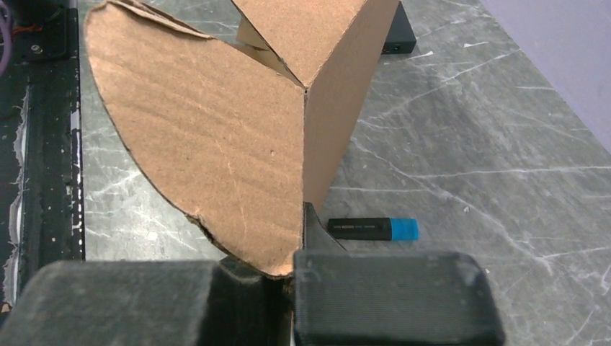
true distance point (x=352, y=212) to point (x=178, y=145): 33.0 centimetres
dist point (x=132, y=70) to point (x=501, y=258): 42.5 centimetres
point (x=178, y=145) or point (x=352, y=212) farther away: point (x=352, y=212)
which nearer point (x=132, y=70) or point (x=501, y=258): point (x=132, y=70)
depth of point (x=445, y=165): 42.7 centimetres
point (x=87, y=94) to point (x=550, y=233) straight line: 65.3 centimetres
